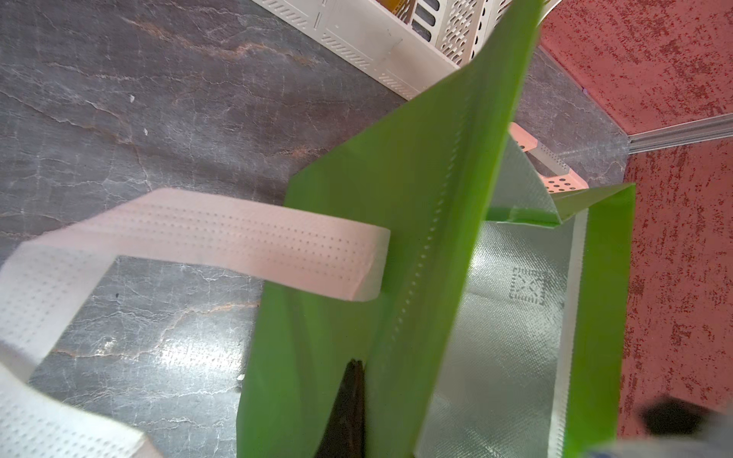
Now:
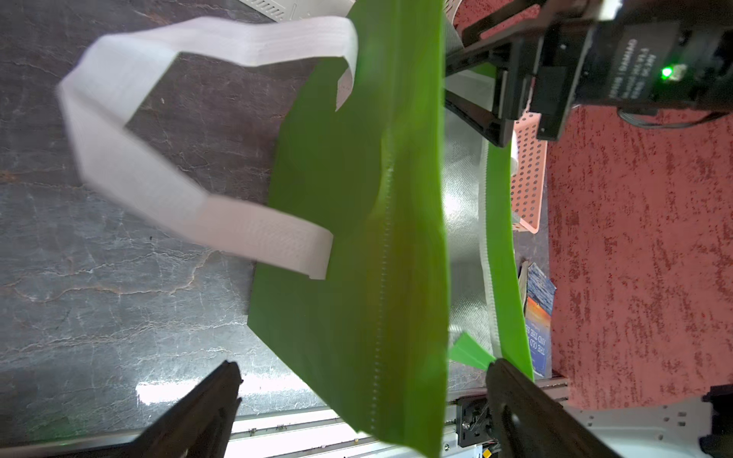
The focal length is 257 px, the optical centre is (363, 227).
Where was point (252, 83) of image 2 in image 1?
[257, 110]
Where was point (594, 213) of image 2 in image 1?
[666, 288]
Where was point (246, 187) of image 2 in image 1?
hidden
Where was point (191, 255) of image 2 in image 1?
[162, 316]
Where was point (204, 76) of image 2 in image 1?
[199, 101]
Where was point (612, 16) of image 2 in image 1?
out of view
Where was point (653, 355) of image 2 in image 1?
out of view
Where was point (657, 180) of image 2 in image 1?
out of view
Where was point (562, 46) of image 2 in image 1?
moved
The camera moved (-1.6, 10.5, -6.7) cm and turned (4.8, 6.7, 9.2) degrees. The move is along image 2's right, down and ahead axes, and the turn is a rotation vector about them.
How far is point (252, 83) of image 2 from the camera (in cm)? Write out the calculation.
In image 1: (257, 110)
Lens distortion: small, but non-square pixels can throw off triangulation
Estimated depth: about 34.1 cm
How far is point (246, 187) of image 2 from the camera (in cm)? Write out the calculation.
In image 1: hidden, so can't triangulate
Estimated depth: about 32.3 cm
